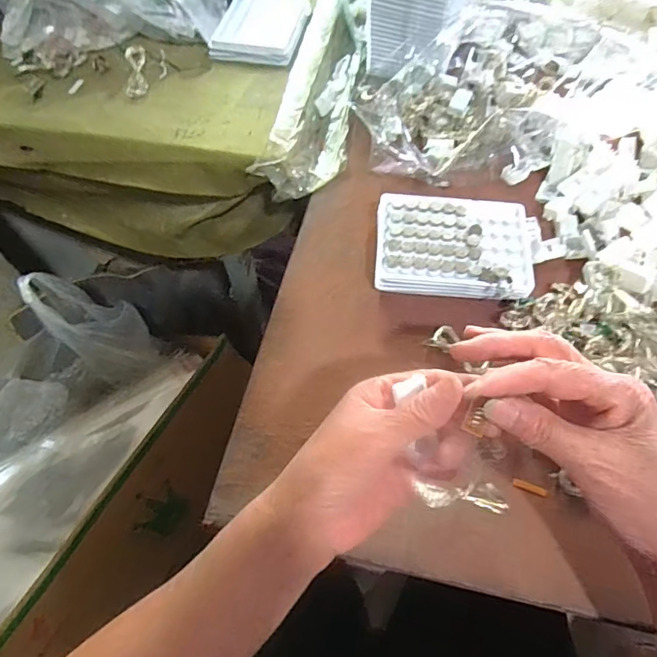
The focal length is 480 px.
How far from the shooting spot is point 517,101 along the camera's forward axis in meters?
0.499

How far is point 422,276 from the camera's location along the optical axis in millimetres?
404

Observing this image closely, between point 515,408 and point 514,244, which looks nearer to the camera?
point 515,408

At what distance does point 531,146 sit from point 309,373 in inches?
13.65

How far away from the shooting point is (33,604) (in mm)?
500

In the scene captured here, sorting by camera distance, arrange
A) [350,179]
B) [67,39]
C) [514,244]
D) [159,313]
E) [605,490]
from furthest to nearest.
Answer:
[159,313] → [67,39] → [350,179] → [514,244] → [605,490]

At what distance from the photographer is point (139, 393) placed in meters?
0.692

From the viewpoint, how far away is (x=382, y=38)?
55.6 cm

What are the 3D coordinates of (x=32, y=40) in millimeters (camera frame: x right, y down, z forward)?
(-360, -350, 569)

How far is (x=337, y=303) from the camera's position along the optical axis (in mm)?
414

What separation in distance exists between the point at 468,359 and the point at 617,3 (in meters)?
0.591

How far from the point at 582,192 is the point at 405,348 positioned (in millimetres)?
229

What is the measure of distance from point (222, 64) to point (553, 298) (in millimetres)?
446

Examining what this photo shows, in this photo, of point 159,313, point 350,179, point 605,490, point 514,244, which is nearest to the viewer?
point 605,490

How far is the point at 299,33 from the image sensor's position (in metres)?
0.575

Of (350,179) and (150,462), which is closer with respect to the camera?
(350,179)

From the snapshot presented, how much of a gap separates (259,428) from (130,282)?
609 millimetres

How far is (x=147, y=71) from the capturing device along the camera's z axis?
0.529 m

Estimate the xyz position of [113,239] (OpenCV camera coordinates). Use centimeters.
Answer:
(-29.0, -12.1, 64.1)

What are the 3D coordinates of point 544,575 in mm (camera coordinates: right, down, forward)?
(139, 158, 311)

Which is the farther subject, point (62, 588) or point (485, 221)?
point (62, 588)

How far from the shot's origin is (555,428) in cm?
22.9
